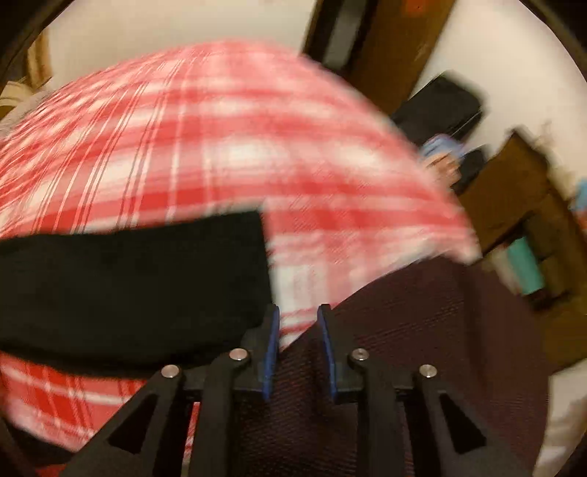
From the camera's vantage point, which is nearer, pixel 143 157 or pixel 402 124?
pixel 143 157

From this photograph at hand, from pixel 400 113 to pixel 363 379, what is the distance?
2.248 m

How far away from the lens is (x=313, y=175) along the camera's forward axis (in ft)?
0.879

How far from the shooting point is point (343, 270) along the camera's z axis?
20.6cm

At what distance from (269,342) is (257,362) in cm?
1.3

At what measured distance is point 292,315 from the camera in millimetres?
173

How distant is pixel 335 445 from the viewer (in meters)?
0.088

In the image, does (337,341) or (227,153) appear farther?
(227,153)

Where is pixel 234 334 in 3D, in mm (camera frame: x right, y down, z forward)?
(-43, 58, 151)

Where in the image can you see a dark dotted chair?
(422, 330)

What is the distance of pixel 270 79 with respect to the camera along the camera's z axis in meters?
0.460

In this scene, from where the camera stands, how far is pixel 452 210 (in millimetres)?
326

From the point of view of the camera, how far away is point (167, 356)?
0.129 m

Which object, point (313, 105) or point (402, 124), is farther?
point (402, 124)

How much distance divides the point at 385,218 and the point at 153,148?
12.70 inches

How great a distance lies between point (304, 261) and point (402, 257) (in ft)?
0.385

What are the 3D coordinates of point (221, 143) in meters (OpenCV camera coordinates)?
(-0.100, -0.149, 0.272)

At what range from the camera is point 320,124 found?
1.155ft
